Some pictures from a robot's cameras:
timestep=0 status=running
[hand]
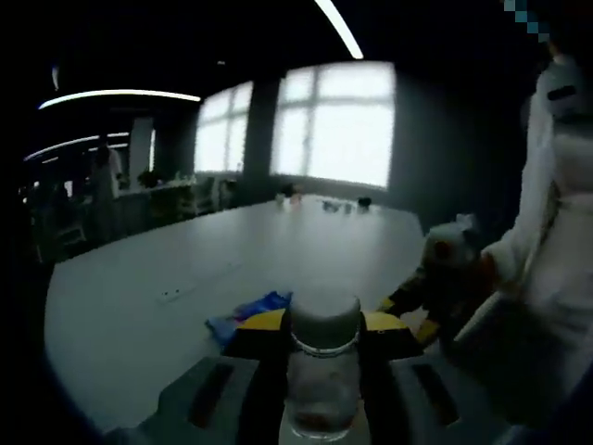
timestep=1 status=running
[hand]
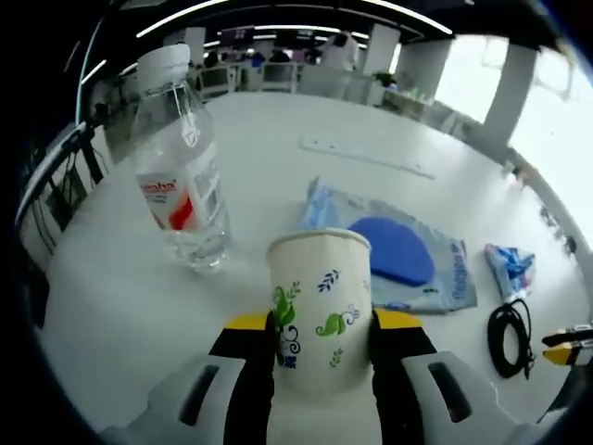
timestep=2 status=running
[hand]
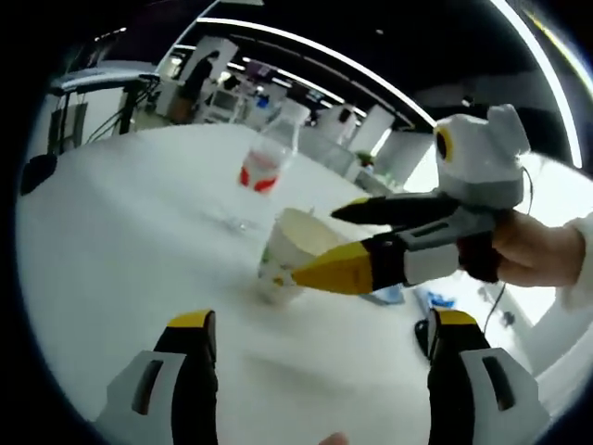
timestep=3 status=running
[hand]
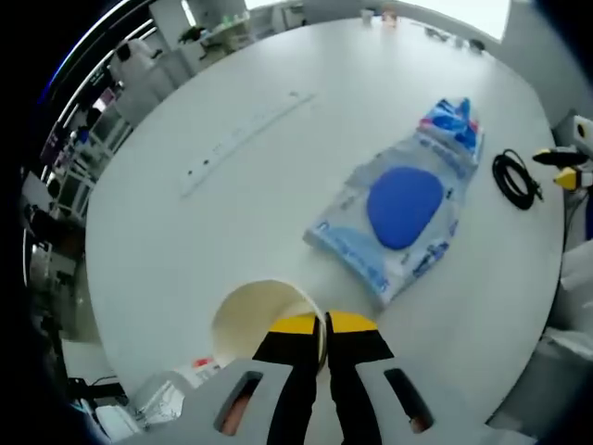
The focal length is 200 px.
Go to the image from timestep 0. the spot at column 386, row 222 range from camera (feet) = 4.0
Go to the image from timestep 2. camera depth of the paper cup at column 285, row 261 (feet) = 0.5
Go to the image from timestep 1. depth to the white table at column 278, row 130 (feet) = 1.3
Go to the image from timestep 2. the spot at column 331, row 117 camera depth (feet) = 7.8
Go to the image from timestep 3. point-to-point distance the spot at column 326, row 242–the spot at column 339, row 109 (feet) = 0.7
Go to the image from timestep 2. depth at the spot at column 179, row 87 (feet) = 7.0
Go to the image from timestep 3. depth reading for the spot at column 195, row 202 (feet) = 0.8
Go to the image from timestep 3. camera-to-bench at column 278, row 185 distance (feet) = 0.8
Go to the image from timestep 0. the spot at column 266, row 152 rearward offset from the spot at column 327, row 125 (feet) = 1.5
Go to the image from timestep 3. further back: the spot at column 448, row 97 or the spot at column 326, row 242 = spot at column 448, row 97
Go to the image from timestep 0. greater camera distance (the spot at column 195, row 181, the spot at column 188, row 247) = spot at column 195, row 181
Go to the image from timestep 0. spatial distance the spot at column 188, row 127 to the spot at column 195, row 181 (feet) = 7.2
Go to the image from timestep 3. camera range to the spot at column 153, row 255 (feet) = 0.7
